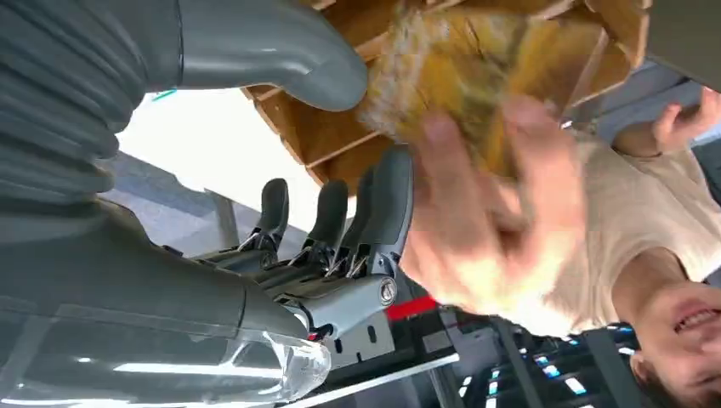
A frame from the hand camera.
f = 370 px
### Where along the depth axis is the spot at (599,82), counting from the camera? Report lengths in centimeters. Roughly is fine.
22 centimeters

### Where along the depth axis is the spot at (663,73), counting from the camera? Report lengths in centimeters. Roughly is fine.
50 centimeters

